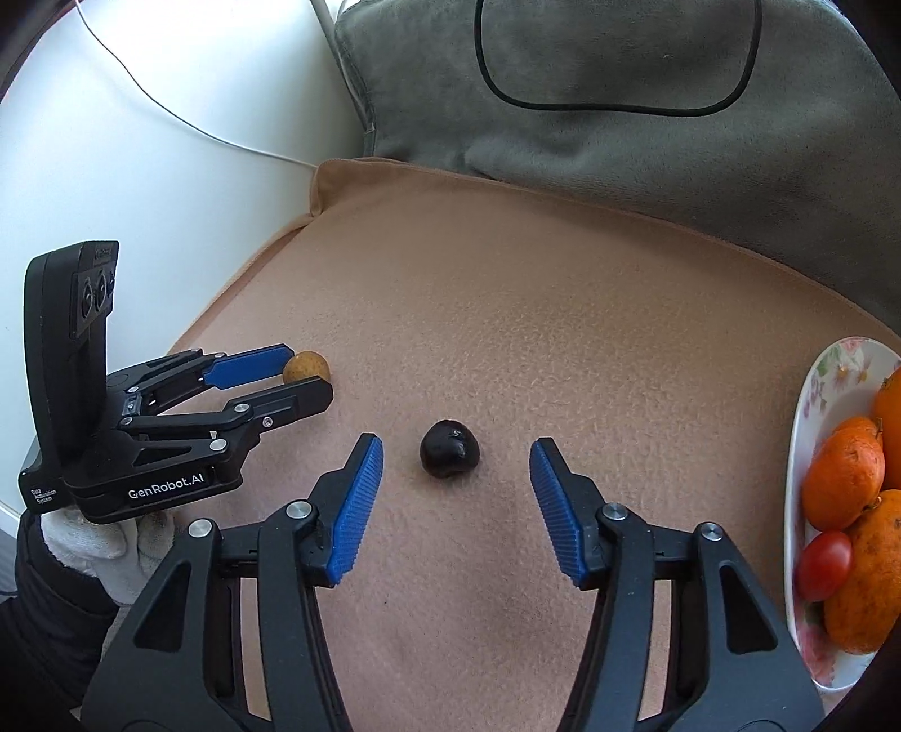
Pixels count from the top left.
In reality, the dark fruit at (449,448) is 2.4 centimeters wide.
